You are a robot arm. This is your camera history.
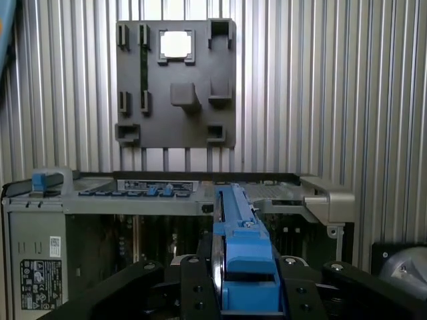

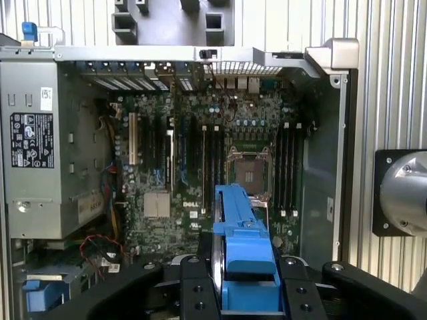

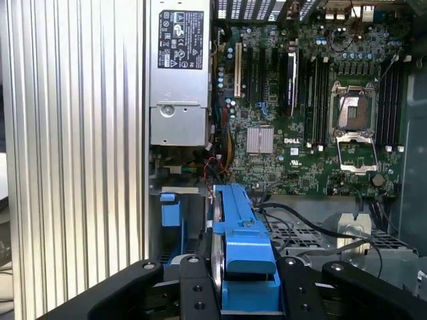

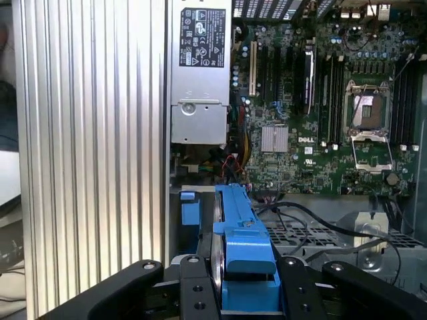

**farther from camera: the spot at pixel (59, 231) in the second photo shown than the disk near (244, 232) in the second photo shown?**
Yes.

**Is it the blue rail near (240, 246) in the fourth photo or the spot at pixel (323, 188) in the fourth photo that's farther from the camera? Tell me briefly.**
It would be the spot at pixel (323, 188) in the fourth photo.

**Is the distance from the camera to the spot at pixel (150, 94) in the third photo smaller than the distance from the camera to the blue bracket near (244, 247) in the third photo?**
No.

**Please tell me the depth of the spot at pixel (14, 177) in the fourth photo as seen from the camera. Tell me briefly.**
53.7 cm, roughly.

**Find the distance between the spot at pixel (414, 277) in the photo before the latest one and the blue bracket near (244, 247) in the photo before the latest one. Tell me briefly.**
40.6 cm

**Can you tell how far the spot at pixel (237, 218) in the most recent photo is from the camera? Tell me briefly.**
The camera is 12.5 cm from the spot at pixel (237, 218) in the most recent photo.

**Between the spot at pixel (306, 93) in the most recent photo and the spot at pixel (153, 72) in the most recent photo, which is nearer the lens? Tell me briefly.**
The closer one is the spot at pixel (306, 93) in the most recent photo.

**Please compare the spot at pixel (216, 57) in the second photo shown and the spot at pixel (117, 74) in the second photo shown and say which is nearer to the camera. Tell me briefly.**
the spot at pixel (216, 57) in the second photo shown

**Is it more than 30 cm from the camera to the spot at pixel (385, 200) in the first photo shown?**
Yes.

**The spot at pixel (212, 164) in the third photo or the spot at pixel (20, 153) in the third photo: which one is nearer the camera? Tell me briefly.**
That would be the spot at pixel (212, 164) in the third photo.

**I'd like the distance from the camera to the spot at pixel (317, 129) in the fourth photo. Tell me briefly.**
Estimated at 44.9 cm.

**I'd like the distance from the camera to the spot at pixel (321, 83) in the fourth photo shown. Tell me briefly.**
It's about 44.1 cm away.

